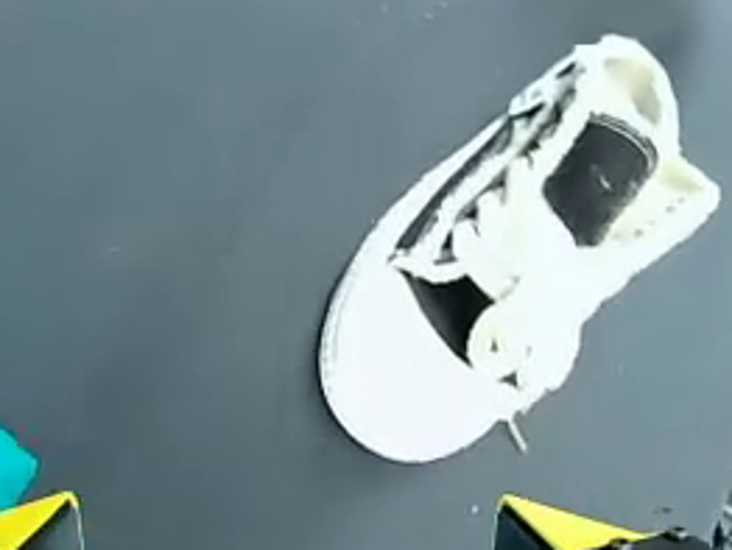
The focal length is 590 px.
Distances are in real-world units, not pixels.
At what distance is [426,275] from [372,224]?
0.203ft

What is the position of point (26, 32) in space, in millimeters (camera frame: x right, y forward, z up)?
(-188, 276, 142)

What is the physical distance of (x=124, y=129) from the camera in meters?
0.28

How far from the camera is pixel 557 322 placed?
21.9cm

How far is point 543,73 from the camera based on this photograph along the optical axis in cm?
33.7

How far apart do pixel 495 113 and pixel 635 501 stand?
234mm

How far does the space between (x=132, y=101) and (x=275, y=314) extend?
0.13 m

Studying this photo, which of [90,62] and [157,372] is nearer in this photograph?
[157,372]

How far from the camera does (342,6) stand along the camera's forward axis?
12.51 inches

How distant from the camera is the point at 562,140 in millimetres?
224

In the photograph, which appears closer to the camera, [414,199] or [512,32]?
[414,199]

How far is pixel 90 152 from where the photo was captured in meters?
0.27

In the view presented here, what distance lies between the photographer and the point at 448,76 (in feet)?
1.05

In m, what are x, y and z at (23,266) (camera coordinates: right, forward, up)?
(-0.164, 0.251, 0.005)

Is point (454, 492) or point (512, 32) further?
point (512, 32)

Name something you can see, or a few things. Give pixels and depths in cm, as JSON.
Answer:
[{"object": "shoe", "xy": [523, 244], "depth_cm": 21.8}]

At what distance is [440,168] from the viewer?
29.1 cm

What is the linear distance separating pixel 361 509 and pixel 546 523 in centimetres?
18.5
